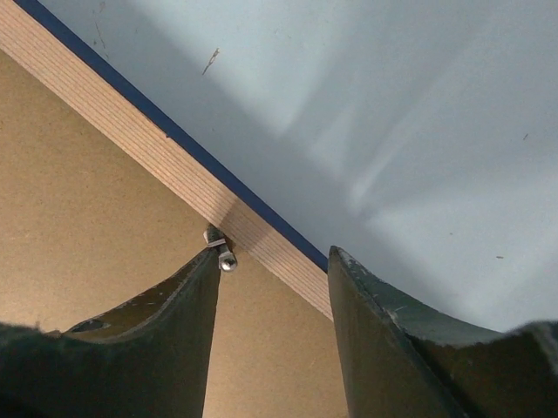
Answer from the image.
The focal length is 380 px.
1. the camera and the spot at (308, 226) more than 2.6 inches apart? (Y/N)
Y
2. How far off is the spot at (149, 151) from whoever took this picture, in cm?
13.4 centimeters
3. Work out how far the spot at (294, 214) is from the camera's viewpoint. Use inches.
6.2 inches
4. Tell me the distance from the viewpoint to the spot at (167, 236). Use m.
0.152 meters
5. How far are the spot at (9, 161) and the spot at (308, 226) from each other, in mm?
118 millimeters
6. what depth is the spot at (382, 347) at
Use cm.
7.4 centimeters
